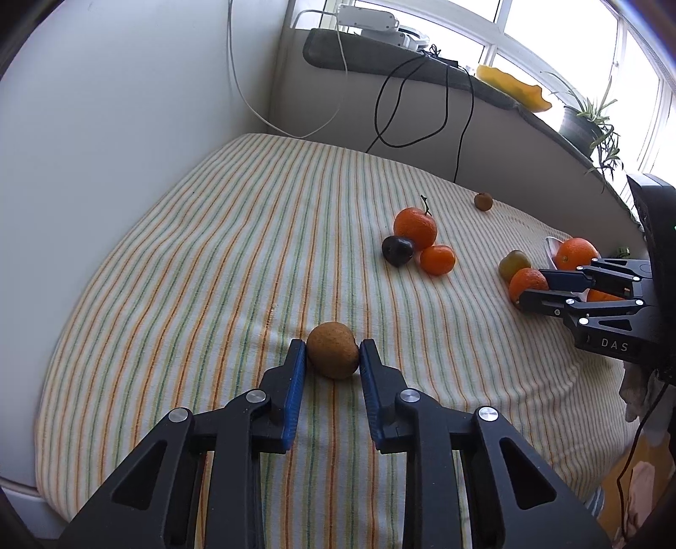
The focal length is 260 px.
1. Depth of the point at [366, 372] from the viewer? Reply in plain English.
Measured from the camera, the point at [366, 372] is 3.8 in away.
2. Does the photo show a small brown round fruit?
yes
